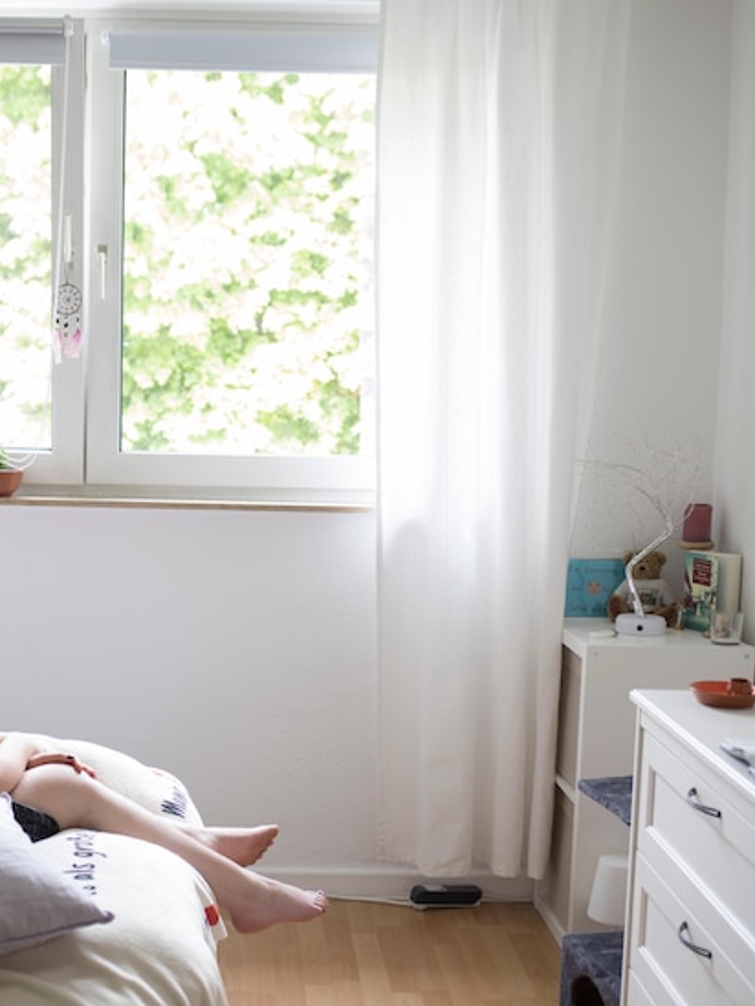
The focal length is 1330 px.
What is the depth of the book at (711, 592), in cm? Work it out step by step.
Edges: (707, 550), (707, 634)
True size ≈ 18.2 cm
Size in the image = 634 - 550 = 84 px
Distance = focal length * true size / size in the image = 1330 * 18.2 / 84 = 288.2 cm
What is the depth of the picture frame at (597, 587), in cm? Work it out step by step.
Edges: (566, 583), (622, 583)
True size ≈ 13.2 cm
Size in the image = 622 - 566 = 56 px
Distance = focal length * true size / size in the image = 1330 * 13.2 / 56 = 313.5 cm
